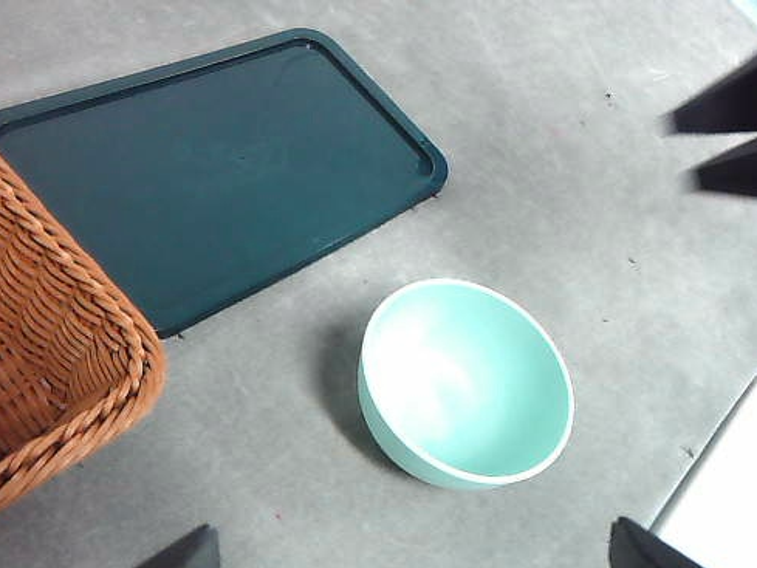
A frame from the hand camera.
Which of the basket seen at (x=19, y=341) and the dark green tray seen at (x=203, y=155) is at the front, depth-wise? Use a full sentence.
Checking the basket seen at (x=19, y=341) against the dark green tray seen at (x=203, y=155), the one with less depth is the basket.
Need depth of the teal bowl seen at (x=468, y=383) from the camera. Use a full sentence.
Seen from the camera, the teal bowl seen at (x=468, y=383) lies at a depth of 43.4 cm.
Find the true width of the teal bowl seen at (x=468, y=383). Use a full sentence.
The estimated width of the teal bowl seen at (x=468, y=383) is 12.0 cm.
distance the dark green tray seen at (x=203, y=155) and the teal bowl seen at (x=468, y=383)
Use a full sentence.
The Euclidean distance from the dark green tray seen at (x=203, y=155) to the teal bowl seen at (x=468, y=383) measures 21.6 cm.
